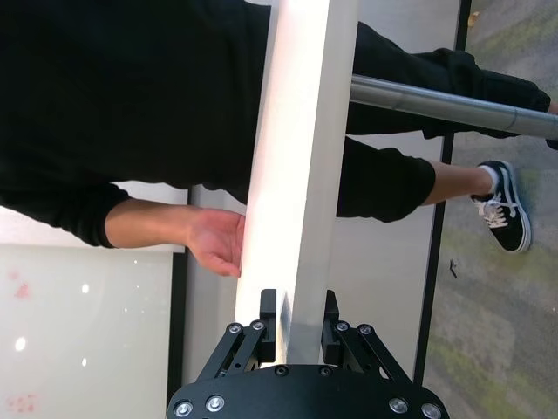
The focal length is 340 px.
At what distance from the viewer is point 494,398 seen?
106.1 centimetres

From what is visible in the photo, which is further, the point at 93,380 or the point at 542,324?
the point at 93,380

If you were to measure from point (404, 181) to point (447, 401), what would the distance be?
100.4 cm

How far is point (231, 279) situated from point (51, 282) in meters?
0.636

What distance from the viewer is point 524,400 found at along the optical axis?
0.959 meters

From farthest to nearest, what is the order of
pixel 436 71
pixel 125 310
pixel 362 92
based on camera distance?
1. pixel 125 310
2. pixel 436 71
3. pixel 362 92

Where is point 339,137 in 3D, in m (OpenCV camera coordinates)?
(0.031, -0.036, 0.163)

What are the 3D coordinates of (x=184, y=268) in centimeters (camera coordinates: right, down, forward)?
(-33.4, 20.4, 126.1)

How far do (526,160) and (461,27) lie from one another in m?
0.622

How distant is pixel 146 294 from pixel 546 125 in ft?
4.057

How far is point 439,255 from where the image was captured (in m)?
1.385

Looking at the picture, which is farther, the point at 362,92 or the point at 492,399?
the point at 492,399

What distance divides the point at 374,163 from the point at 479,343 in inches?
32.90

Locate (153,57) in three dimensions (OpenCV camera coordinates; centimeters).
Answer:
(-15.0, -19.3, 42.1)

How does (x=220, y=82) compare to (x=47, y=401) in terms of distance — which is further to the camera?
(x=47, y=401)

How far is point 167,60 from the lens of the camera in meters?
0.431

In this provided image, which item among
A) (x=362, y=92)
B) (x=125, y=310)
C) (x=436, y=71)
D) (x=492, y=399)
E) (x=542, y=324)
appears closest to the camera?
(x=362, y=92)

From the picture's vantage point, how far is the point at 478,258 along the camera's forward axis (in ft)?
3.842

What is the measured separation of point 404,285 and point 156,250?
0.998 m

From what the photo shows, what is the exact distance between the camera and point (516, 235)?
97.6cm

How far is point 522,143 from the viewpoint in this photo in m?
1.012

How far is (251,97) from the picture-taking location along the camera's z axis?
0.507m

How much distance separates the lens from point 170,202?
1193 mm
